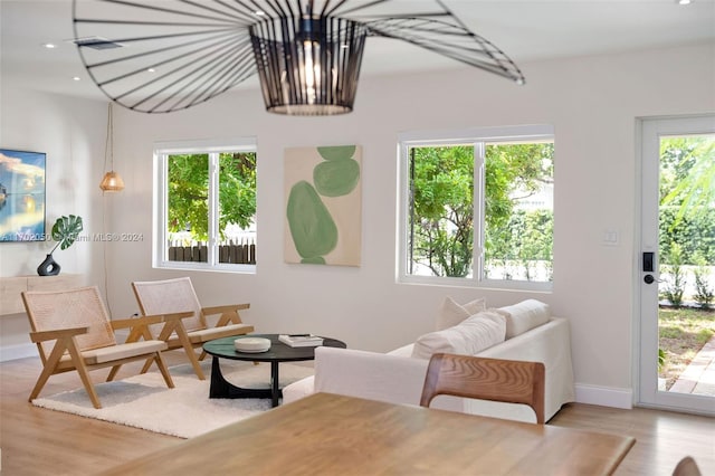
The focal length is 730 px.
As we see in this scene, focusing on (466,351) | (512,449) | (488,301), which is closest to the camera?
(512,449)

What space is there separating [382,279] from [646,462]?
9.13 ft

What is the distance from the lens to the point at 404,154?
6309mm

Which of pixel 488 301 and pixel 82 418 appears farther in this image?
pixel 488 301

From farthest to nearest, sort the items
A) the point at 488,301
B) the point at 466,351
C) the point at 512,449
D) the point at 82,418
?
the point at 488,301, the point at 82,418, the point at 466,351, the point at 512,449

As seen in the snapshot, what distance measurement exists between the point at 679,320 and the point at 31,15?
4.91 meters

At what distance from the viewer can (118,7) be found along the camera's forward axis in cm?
441

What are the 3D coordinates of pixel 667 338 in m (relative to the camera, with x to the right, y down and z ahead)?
(2.29, 0.74, 5.37)

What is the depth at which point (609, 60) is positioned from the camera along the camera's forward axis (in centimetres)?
538

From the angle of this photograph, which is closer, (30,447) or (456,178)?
(30,447)

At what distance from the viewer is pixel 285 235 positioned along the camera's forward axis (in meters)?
6.84

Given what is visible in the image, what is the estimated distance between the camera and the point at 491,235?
605 centimetres

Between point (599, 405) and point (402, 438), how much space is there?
4031 millimetres

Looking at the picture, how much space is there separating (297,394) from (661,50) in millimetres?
3525

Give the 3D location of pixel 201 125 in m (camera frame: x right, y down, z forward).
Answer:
(-1.59, -1.15, 7.43)

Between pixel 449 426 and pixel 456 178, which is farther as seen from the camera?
pixel 456 178

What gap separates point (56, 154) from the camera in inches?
295

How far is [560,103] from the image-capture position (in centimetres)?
557

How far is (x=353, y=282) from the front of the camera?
6.47 meters

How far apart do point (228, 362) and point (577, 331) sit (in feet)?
10.5

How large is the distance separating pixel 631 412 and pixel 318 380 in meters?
2.53

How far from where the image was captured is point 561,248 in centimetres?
558

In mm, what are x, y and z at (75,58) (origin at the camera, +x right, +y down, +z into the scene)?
(-2266, -1441, 5848)
